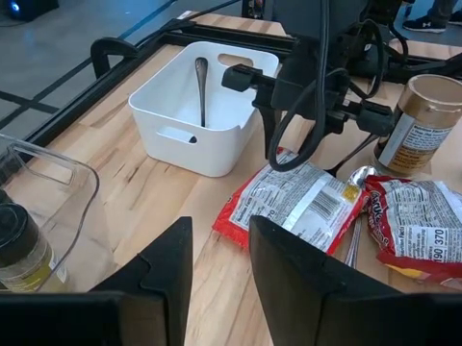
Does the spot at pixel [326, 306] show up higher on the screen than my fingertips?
No.

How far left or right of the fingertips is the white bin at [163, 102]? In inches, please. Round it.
left: 2

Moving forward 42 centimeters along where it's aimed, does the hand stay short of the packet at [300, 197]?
No.

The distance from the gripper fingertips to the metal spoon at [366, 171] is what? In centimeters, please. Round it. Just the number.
31

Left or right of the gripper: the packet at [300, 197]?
right

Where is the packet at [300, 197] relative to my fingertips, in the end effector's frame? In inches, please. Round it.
right: 4 / down: 3 / forward: 7

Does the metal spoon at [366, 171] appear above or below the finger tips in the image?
Above.

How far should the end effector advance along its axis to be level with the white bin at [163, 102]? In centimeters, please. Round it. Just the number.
36

